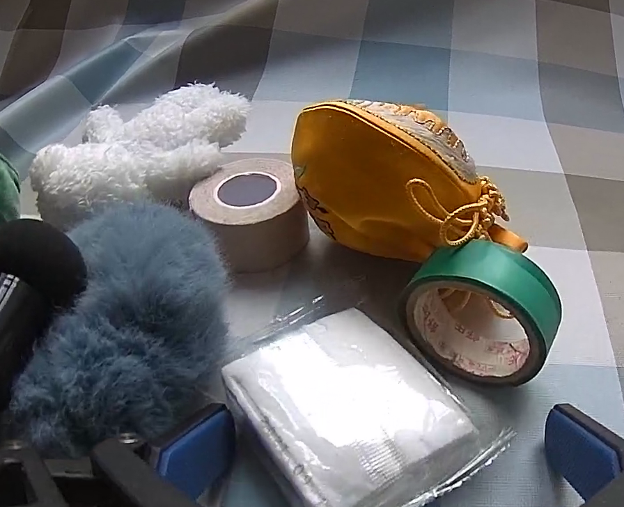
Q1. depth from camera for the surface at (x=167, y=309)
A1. Roughly 5.3 inches from the viewpoint.

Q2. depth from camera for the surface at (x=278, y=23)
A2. Roughly 13.2 inches from the viewpoint.

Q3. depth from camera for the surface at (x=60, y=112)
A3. Roughly 12.9 inches from the viewpoint.

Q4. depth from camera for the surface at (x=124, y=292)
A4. Roughly 5.2 inches from the viewpoint.

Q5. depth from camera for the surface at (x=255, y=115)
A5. Roughly 12.2 inches from the viewpoint.

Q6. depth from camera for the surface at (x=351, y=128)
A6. Roughly 6.1 inches from the viewpoint.

